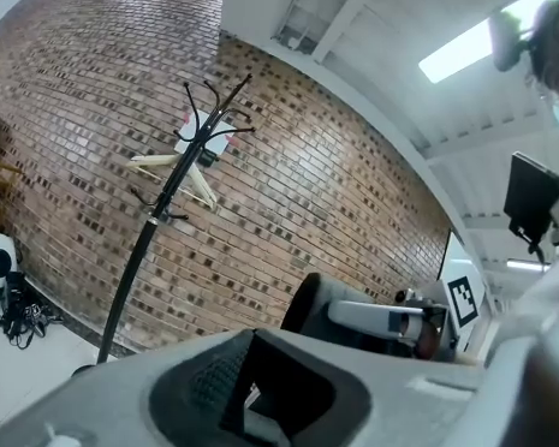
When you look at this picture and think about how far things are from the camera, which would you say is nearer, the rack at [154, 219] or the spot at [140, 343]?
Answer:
the rack at [154, 219]
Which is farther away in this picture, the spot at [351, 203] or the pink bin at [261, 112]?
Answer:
not in this picture
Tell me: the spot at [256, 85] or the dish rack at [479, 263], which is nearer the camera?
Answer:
not in view
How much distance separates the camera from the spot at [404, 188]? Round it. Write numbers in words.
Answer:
one hundred sixty centimetres
